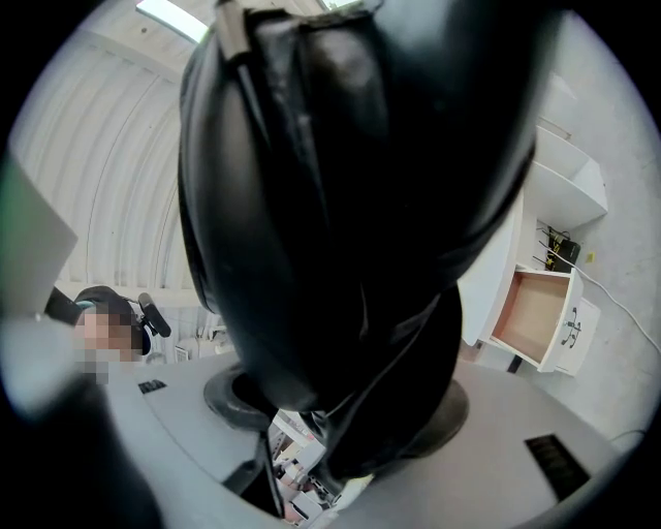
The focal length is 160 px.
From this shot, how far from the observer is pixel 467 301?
1.967 ft

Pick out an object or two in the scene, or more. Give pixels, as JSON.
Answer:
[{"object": "umbrella", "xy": [340, 206]}, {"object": "drawer", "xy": [543, 315]}]
